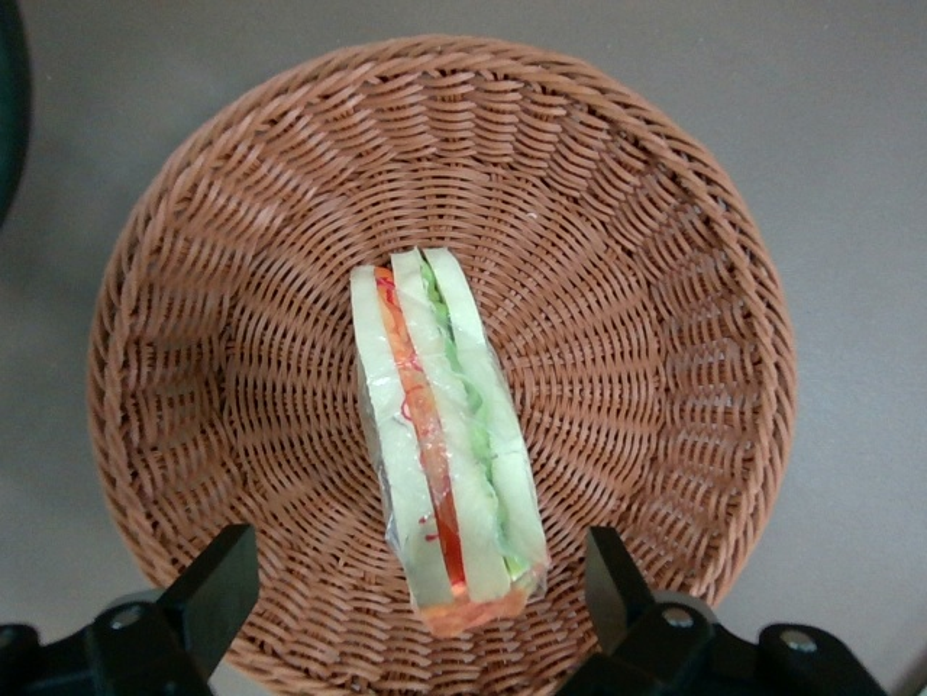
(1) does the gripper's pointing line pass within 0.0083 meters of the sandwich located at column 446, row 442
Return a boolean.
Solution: False
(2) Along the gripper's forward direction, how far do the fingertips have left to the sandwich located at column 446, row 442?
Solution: 0.029 meters
